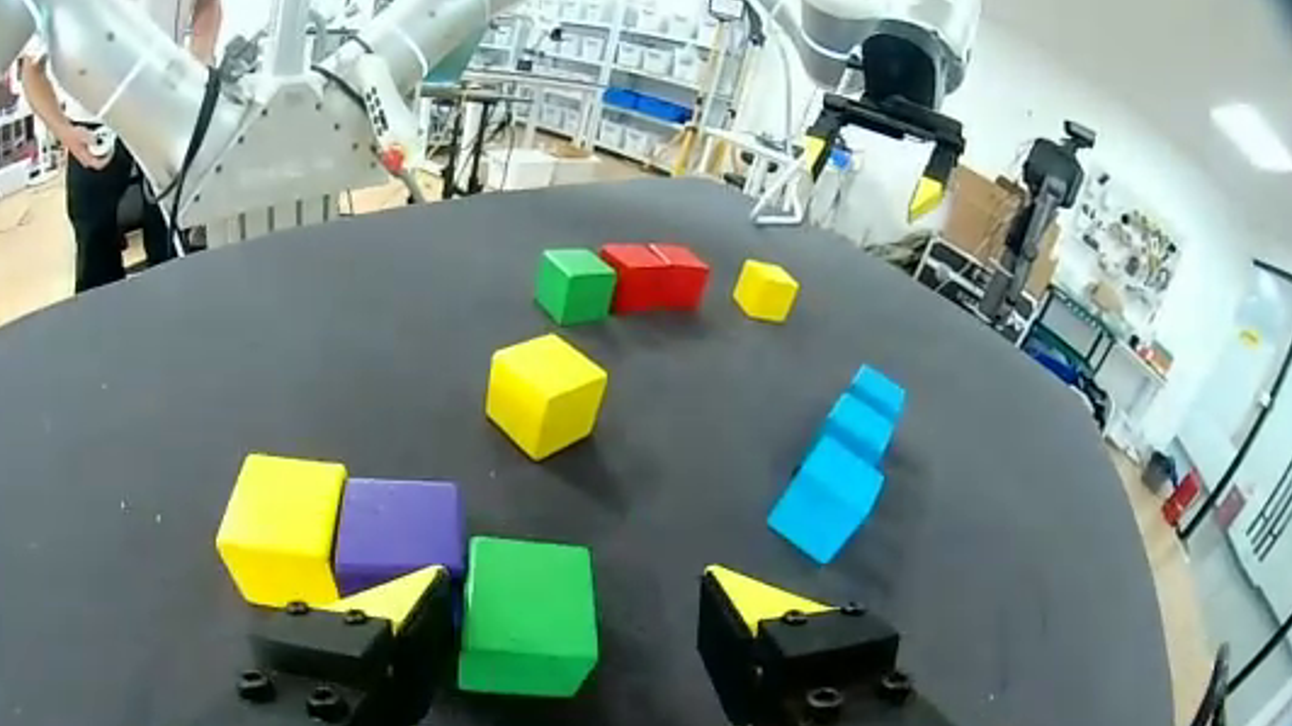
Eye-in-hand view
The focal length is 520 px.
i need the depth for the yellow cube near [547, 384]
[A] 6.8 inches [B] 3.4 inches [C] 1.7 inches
A
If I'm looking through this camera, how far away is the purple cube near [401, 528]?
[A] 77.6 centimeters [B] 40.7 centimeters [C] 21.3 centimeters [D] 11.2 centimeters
D
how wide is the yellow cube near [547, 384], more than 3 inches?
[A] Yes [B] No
B
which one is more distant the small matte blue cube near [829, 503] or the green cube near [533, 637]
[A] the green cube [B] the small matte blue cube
B
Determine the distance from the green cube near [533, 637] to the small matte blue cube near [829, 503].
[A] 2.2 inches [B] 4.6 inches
B
